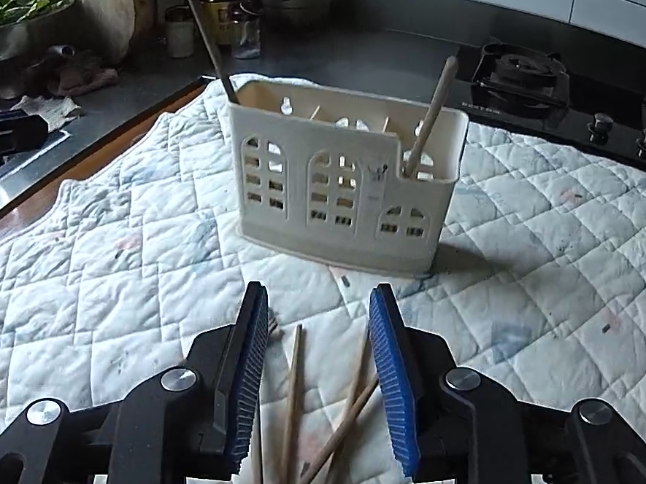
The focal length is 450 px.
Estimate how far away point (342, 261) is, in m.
0.407
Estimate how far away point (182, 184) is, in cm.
51.2
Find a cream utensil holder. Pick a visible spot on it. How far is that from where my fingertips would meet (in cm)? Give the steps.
Where the fingertips would meet: at (317, 308), depth: about 12.9 cm
Cream utensil holder: at (344, 184), depth: about 36.2 cm
Forward = object depth - fingertip depth = 36.2 - 12.9 = 23.3 cm
Right of the fingertips: about 2.4 cm
Down from the fingertips: about -3.6 cm
Total distance = sqrt(forward^2 + right^2 + down^2) = sqrt(23.3^2 + 2.4^2 + (-3.6)^2) = 23.7 cm
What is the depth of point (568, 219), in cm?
47.0
